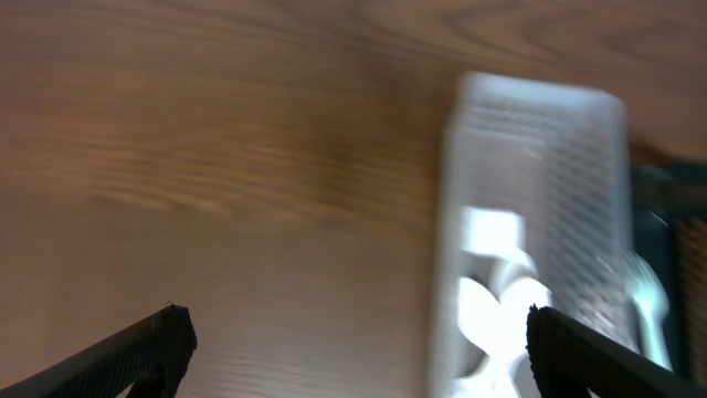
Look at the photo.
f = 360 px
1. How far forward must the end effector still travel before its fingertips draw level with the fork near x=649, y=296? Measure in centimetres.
19.4 cm in the pointing direction.
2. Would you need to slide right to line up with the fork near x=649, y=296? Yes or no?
Yes
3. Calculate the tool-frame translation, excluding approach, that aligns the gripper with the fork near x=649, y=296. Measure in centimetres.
It's 28.1 cm right and 16.1 cm down in the gripper's frame.
